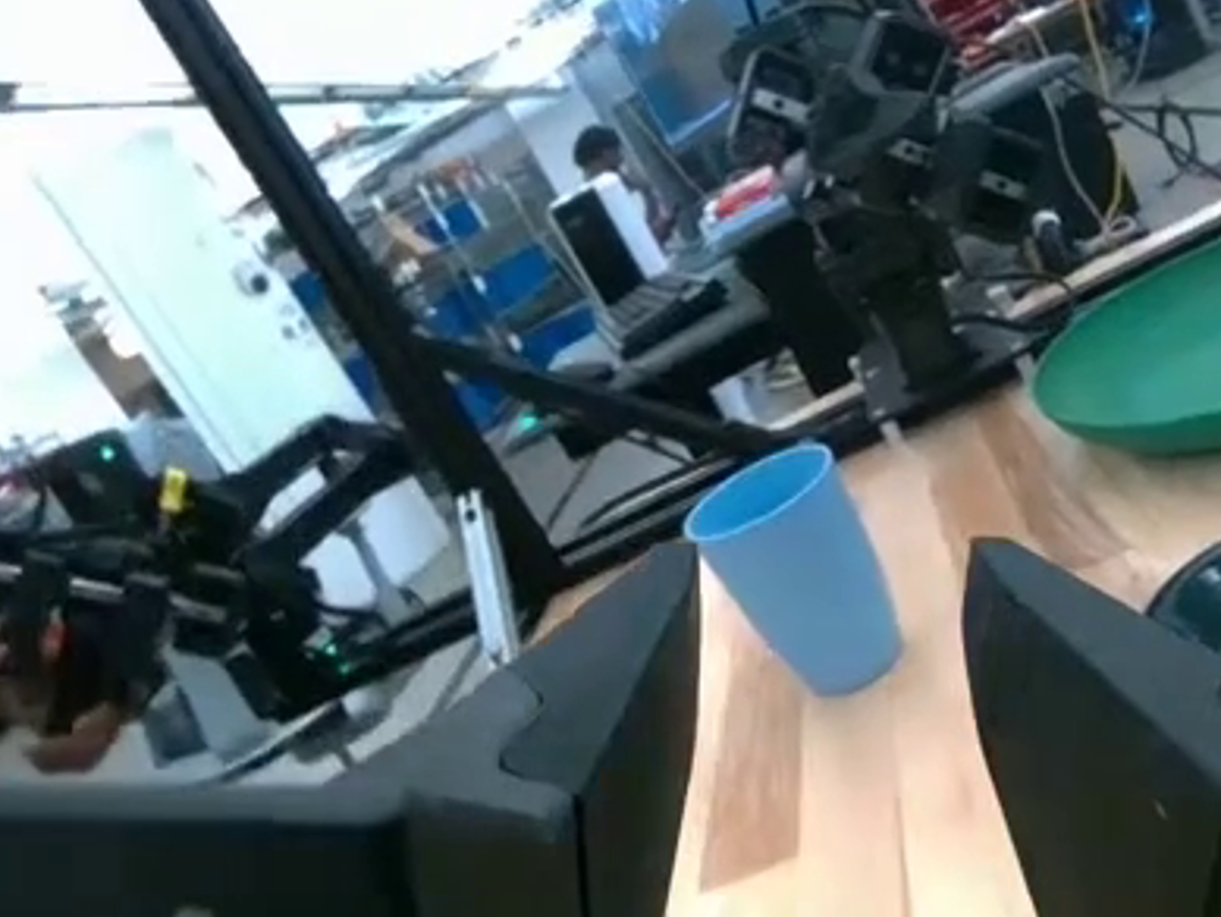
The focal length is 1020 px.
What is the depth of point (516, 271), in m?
4.75
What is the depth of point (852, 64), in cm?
61.7
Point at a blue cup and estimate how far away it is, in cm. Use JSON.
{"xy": [776, 529], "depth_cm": 45.9}
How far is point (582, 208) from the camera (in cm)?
207.0
